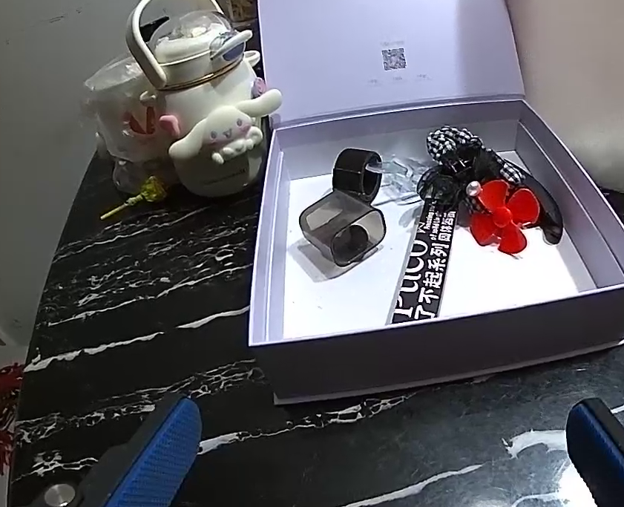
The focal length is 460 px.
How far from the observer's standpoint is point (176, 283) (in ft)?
1.162

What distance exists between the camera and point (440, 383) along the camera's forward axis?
0.812 ft

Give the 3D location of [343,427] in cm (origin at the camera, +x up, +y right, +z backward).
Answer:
(-9.7, 1.6, -24.2)

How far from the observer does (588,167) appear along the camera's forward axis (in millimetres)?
336

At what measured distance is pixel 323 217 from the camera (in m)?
0.323

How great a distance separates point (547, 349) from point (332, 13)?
12.69 inches

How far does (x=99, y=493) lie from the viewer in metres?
0.068

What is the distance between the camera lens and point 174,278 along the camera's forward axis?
0.358 meters

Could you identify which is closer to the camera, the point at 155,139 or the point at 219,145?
the point at 219,145

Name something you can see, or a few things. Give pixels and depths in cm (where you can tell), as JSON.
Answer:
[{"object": "black ring", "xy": [355, 170]}, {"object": "smoky grey case", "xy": [340, 232], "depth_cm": 30.7}, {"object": "red flower clip", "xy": [499, 218], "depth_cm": 30.0}, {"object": "checked bow", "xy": [455, 144]}, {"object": "long black printed box", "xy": [419, 266], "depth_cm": 28.4}, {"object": "open lilac box", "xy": [596, 301], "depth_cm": 20.2}]

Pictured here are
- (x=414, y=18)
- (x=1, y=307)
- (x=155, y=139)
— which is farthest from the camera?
(x=1, y=307)

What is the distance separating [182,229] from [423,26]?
280 millimetres

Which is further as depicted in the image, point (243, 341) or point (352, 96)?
point (352, 96)

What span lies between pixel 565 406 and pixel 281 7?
15.17 inches

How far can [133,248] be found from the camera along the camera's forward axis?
1.313 feet

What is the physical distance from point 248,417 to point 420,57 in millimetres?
312

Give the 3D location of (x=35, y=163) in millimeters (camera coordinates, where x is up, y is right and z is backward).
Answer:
(143, -446, -620)

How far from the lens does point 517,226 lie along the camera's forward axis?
29.6cm
